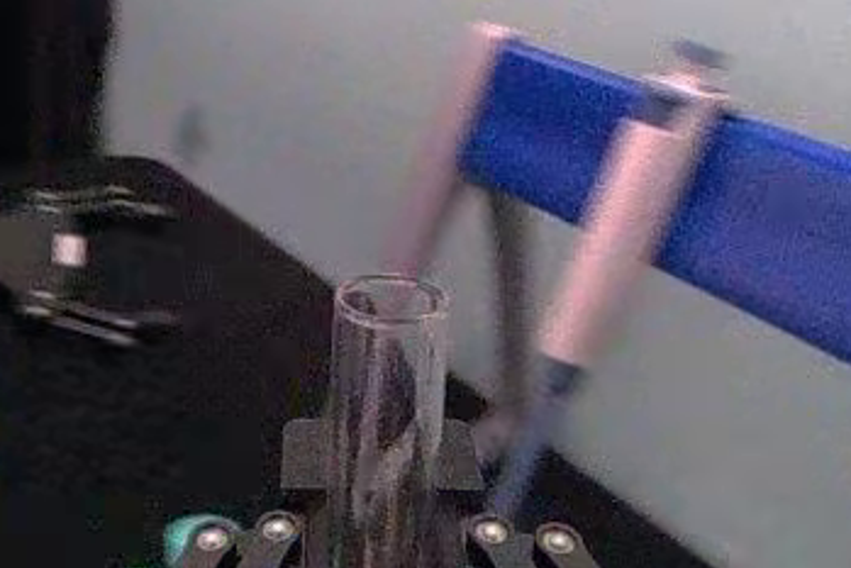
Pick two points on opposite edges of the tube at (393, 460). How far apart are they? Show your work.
Real span ≈ 1.5 cm
Opposite edges: (330, 457), (434, 462)
Span in the image = √((434 - 330)² + (462 - 457)²) = 104 px
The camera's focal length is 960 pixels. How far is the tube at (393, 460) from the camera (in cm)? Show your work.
Depth = focal length · real span / span in the image = 960 · 1.5 / 104 = 13.8 cm
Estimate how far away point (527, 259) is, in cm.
53.6
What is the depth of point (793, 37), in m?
0.460
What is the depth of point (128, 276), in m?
0.773
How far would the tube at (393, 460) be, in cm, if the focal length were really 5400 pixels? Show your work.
Depth = focal length · real span / span in the image = 5400 · 1.5 / 104 = 77.9 cm
